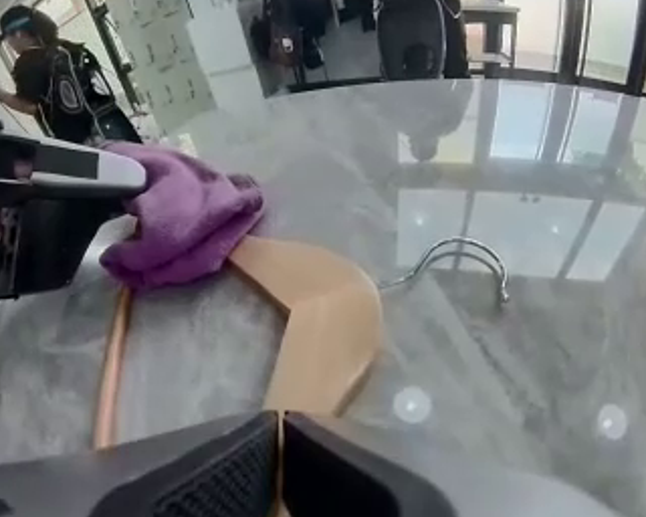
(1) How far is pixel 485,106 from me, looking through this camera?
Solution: 335 mm or so.
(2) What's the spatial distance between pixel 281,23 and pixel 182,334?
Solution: About 2369 mm.
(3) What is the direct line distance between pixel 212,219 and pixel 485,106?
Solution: About 345 mm apart.
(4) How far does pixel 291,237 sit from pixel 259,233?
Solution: About 26 mm apart.
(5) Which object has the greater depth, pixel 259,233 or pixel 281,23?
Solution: Pixel 281,23 is deeper.
